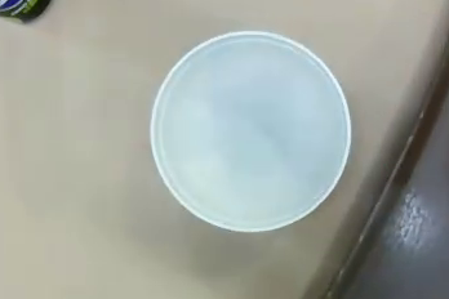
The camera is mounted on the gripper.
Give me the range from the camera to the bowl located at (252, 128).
Its depth is about 299 millimetres.
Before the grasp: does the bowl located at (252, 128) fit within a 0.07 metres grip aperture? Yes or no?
no
